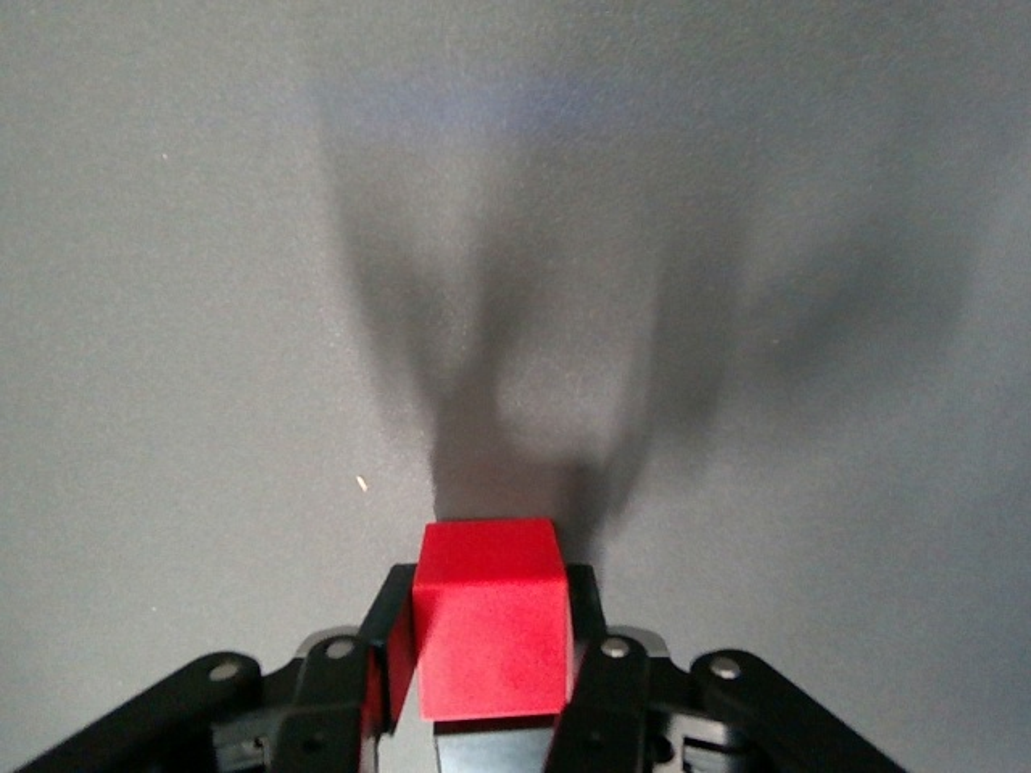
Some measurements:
Prompt: the red cube, width
A rough figure will do.
Response: about 35 mm

Prompt: Quick one: depth of the red cube? A rough figure will do.
Response: about 139 mm

